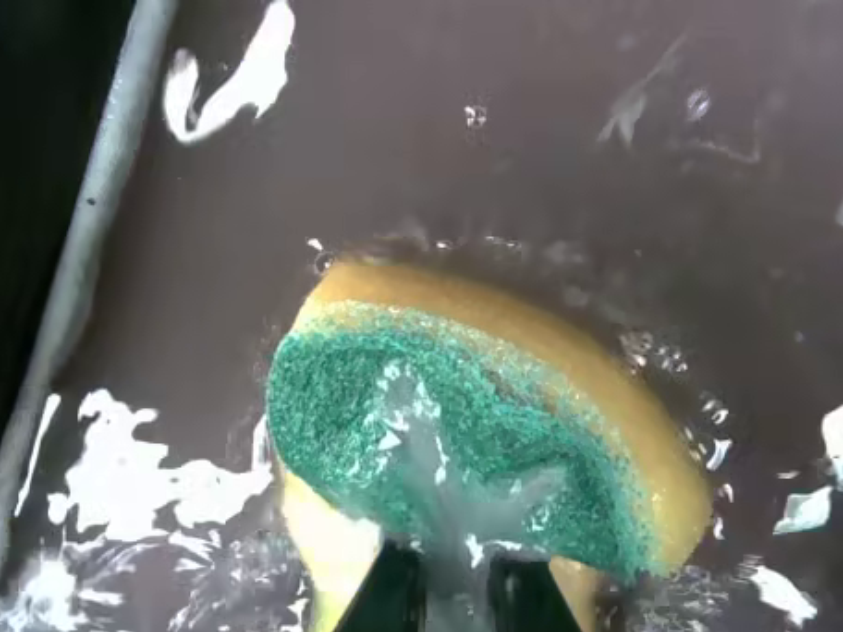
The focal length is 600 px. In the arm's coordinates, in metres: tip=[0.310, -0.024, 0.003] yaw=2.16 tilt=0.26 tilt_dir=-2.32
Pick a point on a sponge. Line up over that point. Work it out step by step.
Sponge: pixel (422, 363)
Going straight down, the gripper lands at: (457, 546)
Error right in the image ~ -0.004 m
Error up in the image ~ 0.033 m
Image right, in the arm's axes = (cos(yaw), sin(yaw)) = (cos(2.16), sin(2.16)) = (-0.556, 0.831)
Image up, in the arm's axes = (-sin(yaw), cos(yaw)) = (-0.831, -0.556)
Move = error right * image right + error up * image up = -0.004 * (-0.556, 0.831) + 0.033 * (-0.831, -0.556) = (-0.025, -0.022) m
Target = tip + move = (0.310, -0.024) + (-0.025, -0.022) = (0.285, -0.046) m
Length of the move = sqrt((-0.025)**2 + (-0.022)**2) = 0.033 m
Already lined up (within 0.02 m)? 0.033 >= 0.02, so no
